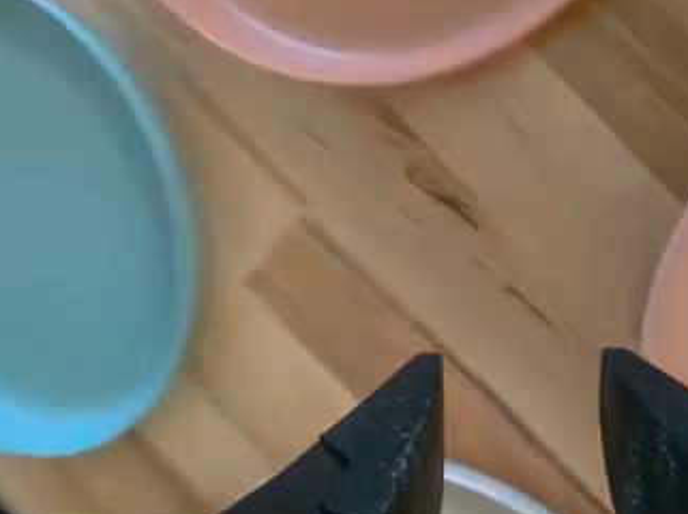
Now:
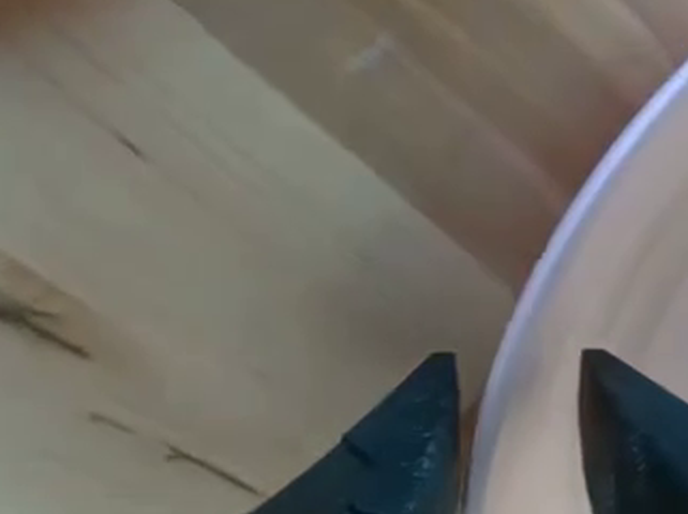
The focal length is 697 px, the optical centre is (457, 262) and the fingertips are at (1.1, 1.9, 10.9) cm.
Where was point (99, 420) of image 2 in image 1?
[478, 264]
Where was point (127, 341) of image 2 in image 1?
[496, 225]
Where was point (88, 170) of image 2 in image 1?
[499, 139]
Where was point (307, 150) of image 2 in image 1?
[598, 137]
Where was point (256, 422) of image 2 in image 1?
[550, 276]
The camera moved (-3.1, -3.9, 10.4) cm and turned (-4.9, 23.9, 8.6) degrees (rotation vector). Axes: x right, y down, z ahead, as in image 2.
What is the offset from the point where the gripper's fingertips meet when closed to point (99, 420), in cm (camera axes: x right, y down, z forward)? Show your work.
Same point in image 1: (478, 264)
Lens distortion: small
Without the rotation = (478, 264) rotated by (4.9, -23.9, -8.6) degrees = (169, 221)
Parallax in y = 221 - 420 = -199 px
Pixels from centre = 221 - 262 = -41 px
Depth = (focal length * move down - pixels from centre * move ahead) / parallax = (697 * (-3.9) - (-41) * 10.4) / (-199) = (-2718.3 - (-426.4)) / (-199) = -2291.9 / (-199) = 11.5 cm
Right of the camera = (x - centre x) * depth / focal length = (99 - 457) * 11.5 / 697 = -5.9 cm
Down from the camera = (y - centre y) * depth / focal length = (420 - 262) * 11.5 / 697 = 2.6 cm
Offset = (right, down, depth) - fingertips = (-5.9, 2.6, 11.5) - (1.1, 1.9, 10.9) = (-7.0, 0.7, 0.6) cm
Between the fingers? no
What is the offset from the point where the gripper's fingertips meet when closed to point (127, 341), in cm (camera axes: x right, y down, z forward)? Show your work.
Same point in image 1: (496, 225)
Lens distortion: small
Without the rotation = (496, 225) rotated by (4.9, -23.9, -8.6) degrees = (182, 177)
Parallax in y = 177 - 341 = -164 px
Pixels from centre = 177 - 262 = -85 px
Depth = (focal length * move down - pixels from centre * move ahead) / parallax = (697 * (-3.9) - (-85) * 10.4) / (-164) = (-2718.3 - (-884)) / (-164) = -1834.3 / (-164) = 11.2 cm
Right of the camera = (x - centre x) * depth / focal length = (127 - 457) * 11.2 / 697 = -5.3 cm
Down from the camera = (y - centre y) * depth / focal length = (341 - 262) * 11.2 / 697 = 1.3 cm
Offset = (right, down, depth) - fingertips = (-5.3, 1.3, 11.2) - (1.1, 1.9, 10.9) = (-6.4, -0.6, 0.3) cm
Between the fingers? no
